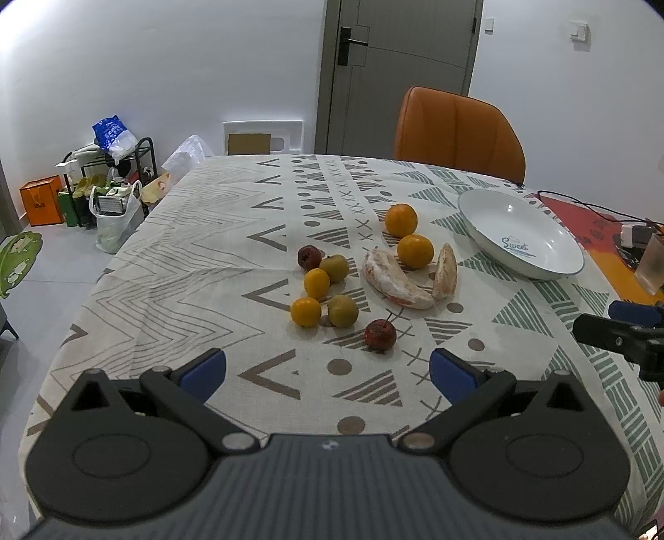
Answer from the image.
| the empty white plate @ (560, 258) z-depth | 0.35 metres. |
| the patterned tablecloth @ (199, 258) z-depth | 0.30 metres. |
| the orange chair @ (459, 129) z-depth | 0.80 metres. |
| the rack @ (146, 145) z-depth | 1.48 metres. |
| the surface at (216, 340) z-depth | 0.23 metres. |
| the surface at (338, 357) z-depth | 0.23 metres. |
